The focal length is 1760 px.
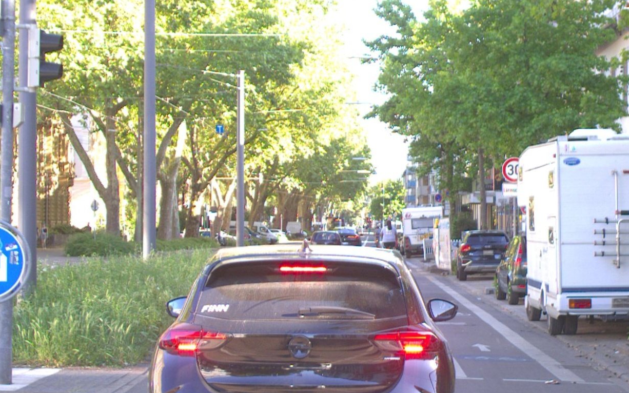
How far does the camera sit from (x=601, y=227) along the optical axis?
78.9ft

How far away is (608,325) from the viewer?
85.6ft

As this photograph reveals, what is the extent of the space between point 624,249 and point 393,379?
1532 cm

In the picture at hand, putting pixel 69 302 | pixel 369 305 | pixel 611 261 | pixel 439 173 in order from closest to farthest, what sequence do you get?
pixel 369 305, pixel 69 302, pixel 611 261, pixel 439 173

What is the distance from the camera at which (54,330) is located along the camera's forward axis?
18920mm

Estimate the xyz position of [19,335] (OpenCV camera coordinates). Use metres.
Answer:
(-2.75, 1.29, 16.46)

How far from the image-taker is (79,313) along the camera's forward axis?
1941 centimetres

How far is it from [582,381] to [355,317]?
1081 centimetres

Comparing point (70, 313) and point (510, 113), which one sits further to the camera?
point (510, 113)

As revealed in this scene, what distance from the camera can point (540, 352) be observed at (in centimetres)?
2390

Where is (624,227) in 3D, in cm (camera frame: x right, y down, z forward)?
(424, 41, 2390)

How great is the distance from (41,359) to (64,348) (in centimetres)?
30

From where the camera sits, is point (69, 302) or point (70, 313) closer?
point (70, 313)

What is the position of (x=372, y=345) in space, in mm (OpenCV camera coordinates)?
(297, 754, 8967)

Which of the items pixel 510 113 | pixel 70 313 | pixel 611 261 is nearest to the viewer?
pixel 70 313

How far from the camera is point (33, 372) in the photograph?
18.4 meters

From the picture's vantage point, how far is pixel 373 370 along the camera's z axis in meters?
8.83

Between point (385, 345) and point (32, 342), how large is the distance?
10471 mm

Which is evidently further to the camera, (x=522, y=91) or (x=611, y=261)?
(x=522, y=91)

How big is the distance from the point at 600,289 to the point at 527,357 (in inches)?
75.9

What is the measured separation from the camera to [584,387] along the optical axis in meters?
18.7

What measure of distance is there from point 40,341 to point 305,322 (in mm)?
10303

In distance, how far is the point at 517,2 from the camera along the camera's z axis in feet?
138
